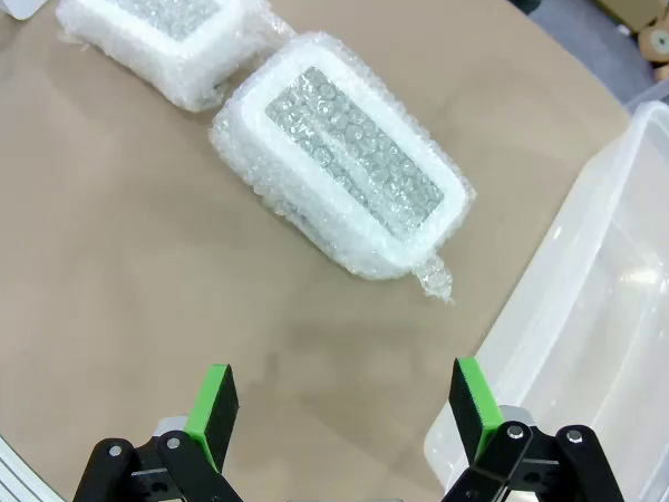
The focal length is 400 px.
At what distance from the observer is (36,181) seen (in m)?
0.247

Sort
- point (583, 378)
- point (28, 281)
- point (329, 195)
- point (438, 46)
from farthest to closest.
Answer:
point (438, 46) > point (583, 378) > point (28, 281) > point (329, 195)

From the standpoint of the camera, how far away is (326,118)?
21.6 cm

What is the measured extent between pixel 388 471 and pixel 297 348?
109 mm

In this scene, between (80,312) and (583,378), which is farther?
(583,378)

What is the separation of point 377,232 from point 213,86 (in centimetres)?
15.4

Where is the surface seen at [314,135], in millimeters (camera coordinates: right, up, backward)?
(-11, 63, -215)

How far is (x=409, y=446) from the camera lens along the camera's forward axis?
0.257m

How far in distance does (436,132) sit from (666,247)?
0.258 m

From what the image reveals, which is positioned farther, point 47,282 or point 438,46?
point 438,46

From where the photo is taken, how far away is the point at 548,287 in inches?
9.20

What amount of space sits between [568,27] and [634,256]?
1.873 m

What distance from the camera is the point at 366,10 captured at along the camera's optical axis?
1.009 ft

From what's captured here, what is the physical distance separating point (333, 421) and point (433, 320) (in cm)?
9.6

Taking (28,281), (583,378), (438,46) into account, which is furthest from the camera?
(438,46)

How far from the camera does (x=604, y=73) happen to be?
1534 mm

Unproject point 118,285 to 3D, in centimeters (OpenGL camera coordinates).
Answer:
(-14.5, -2.3, -24.7)

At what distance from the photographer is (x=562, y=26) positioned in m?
1.547

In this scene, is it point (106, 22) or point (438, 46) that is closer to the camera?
point (106, 22)

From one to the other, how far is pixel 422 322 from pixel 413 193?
9.5cm

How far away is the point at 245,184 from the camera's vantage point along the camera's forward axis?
269 mm

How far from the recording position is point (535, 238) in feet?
0.971

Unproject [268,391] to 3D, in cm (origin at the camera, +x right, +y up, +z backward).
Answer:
(-4.3, -9.0, -25.1)
